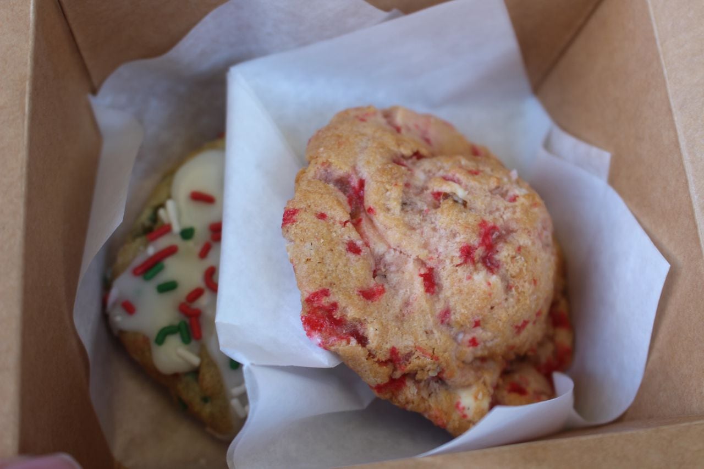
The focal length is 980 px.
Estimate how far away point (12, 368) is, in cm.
17.7
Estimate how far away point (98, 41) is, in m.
0.229
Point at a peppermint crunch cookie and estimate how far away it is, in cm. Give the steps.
Pixel: (422, 262)
Edge pixels: (338, 115), (501, 403)
Size in pixels = √((501 − 338)² + (403 − 115)²) = 331 px
Physical size ≈ 7.0 cm
Depth = focal length × physical size ÷ size in pixels = 980 × 7.0 ÷ 331 = 20.7 cm
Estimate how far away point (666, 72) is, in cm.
21.5
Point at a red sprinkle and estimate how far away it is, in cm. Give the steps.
Pixel: (155, 259)
Edge pixels: (132, 273), (177, 246)
Size in pixels = √((177 − 132)² + (273 − 246)²) = 52 px
Physical size ≈ 1.3 cm
Depth = focal length × physical size ÷ size in pixels = 980 × 1.3 ÷ 52 = 24.5 cm
